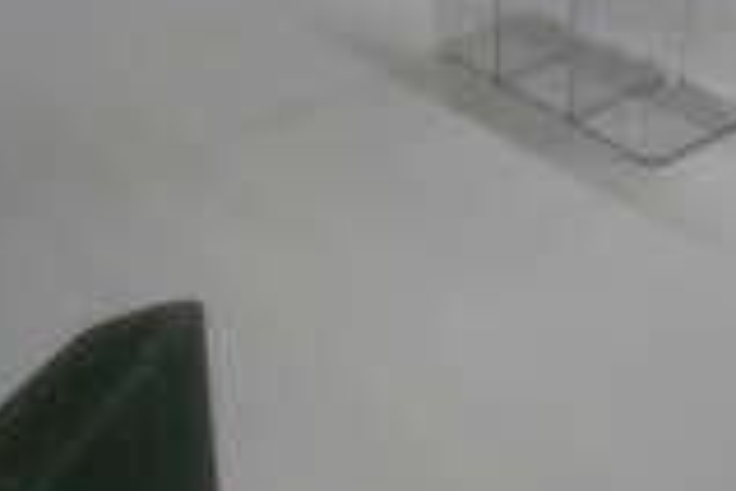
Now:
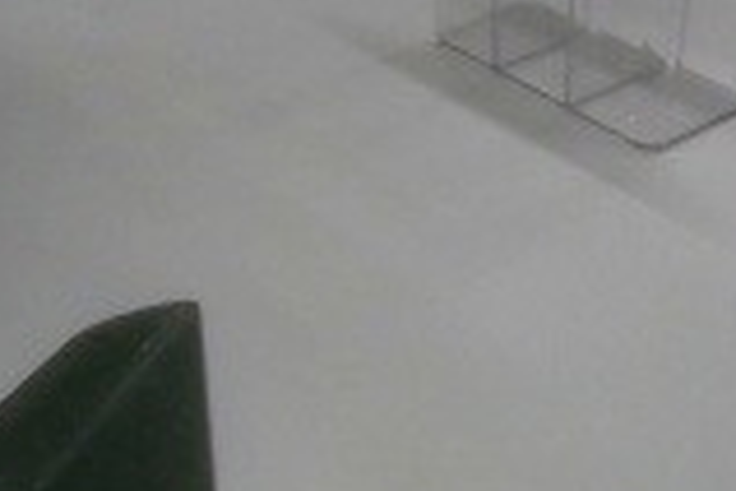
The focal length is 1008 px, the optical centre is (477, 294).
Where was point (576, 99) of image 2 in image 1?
[579, 111]
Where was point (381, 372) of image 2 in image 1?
[382, 383]
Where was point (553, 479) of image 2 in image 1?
out of view
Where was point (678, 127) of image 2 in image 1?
[679, 140]
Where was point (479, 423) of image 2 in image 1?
[479, 435]
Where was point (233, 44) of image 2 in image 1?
[236, 52]
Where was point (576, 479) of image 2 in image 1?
out of view
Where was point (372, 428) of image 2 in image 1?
[373, 439]
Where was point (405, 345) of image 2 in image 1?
[405, 355]
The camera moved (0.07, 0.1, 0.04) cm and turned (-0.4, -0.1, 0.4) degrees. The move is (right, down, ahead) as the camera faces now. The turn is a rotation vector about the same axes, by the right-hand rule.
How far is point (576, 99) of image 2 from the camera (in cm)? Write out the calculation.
Same point in image 1: (579, 111)
Lens distortion: small
Without the rotation = (579, 111) rotated by (0.4, 0.1, -0.4) degrees = (580, 103)
Shift in x = 580 − 576 = 4 px, too small to triangulate
Depth ≈ 36.7 cm
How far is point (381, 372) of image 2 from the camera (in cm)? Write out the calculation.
Same point in image 1: (382, 383)
Lens distortion: small
Without the rotation = (382, 383) rotated by (0.4, 0.1, -0.4) degrees = (384, 377)
Shift in y = 377 − 372 = 5 px, too small to triangulate
Depth ≈ 26.7 cm
